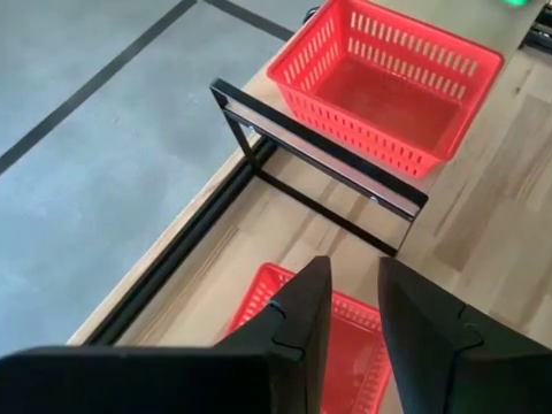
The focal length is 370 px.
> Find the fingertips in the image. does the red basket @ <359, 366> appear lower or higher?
lower
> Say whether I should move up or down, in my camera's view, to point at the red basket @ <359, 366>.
down
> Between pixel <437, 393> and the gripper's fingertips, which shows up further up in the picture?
the gripper's fingertips
